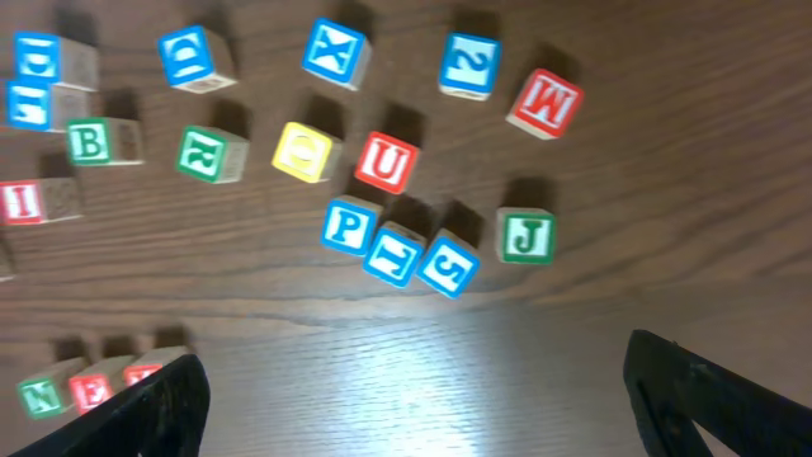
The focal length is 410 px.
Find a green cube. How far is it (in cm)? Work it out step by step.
Pixel: (212, 154)
Opposite edges: (205, 180), (219, 130)
Span in the image = √((219 - 205)² + (180 - 130)²) = 52 px
Physical span ≈ 3.3 cm
Depth = focal length · physical span / span in the image = 410 · 3.3 / 52 = 26.0 cm
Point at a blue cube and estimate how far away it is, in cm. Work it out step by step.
Pixel: (470, 69)
Opposite edges: (443, 61), (496, 72)
Span in the image = √((496 - 443)² + (72 - 61)²) = 54 px
Physical span ≈ 3.1 cm
Depth = focal length · physical span / span in the image = 410 · 3.1 / 54 = 23.5 cm
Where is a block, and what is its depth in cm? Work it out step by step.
Pixel: (548, 102)
Opposite edges: (522, 92), (572, 120)
Span in the image = √((572 - 522)² + (120 - 92)²) = 57 px
Physical span ≈ 3.2 cm
Depth = focal length · physical span / span in the image = 410 · 3.2 / 57 = 23.0 cm
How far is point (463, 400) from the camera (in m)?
0.299
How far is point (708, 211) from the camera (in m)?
0.260
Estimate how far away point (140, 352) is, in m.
0.324
